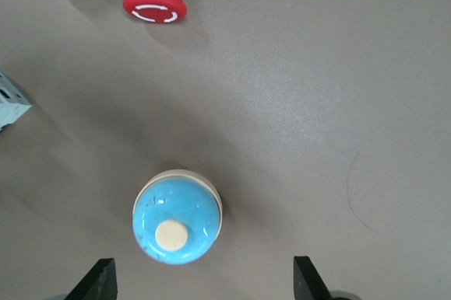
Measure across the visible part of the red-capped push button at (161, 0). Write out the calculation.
True span ≈ 3.4 cm
Edge pixels: (123, 0), (182, 0)
Apparent span = 182 - 123 = 59 px
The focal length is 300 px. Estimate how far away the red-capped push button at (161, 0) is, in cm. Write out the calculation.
Distance = focal length · true span / apparent span = 300 · 3.4 / 59 = 17.3 cm
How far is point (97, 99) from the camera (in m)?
0.21
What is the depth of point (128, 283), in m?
0.23
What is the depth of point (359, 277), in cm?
23.7
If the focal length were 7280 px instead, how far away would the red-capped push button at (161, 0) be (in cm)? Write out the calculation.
Distance = focal length · true span / apparent span = 7280 · 3.4 / 59 = 419.5 cm
